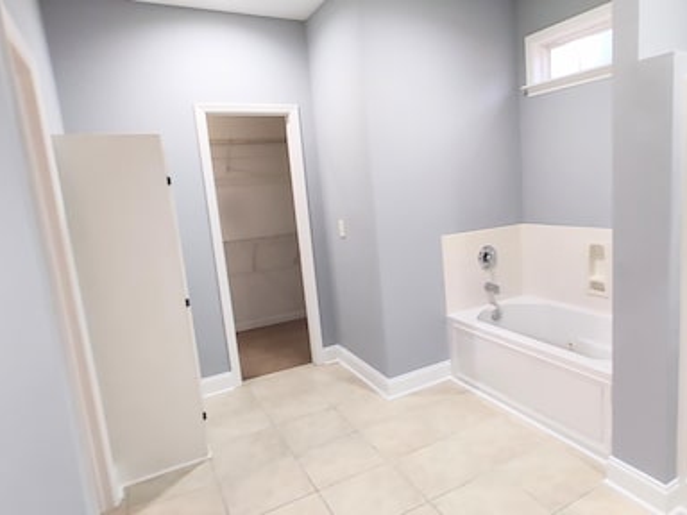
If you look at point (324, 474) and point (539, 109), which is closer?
point (324, 474)

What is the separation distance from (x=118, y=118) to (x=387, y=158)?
5.71 feet

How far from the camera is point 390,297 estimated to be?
10.2 feet

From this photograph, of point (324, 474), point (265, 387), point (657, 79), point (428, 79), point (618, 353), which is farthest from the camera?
point (265, 387)

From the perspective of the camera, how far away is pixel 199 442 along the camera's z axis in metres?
2.69

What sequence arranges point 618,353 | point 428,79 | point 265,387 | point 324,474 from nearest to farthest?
point 618,353, point 324,474, point 428,79, point 265,387

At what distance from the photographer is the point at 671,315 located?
1653mm

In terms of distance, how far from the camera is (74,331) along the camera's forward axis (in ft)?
7.65

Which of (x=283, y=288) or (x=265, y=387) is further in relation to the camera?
(x=283, y=288)

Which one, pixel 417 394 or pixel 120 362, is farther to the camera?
pixel 417 394

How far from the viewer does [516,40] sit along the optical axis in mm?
3164

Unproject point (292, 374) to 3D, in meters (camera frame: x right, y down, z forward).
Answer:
(-0.37, 0.93, 3.79)

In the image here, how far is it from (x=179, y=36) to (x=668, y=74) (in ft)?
9.75

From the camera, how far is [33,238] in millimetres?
1627

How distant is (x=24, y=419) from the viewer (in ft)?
5.41

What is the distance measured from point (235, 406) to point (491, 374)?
5.80 feet

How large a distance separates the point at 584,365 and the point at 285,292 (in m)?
3.70

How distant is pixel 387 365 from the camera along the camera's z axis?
3.15m

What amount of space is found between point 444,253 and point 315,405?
1366 mm

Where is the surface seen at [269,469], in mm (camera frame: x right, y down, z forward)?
(-366, 1118, 2532)

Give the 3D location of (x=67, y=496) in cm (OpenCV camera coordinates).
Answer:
(-89, 79, 171)

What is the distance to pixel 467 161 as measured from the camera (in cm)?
317

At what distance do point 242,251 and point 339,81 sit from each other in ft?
8.20
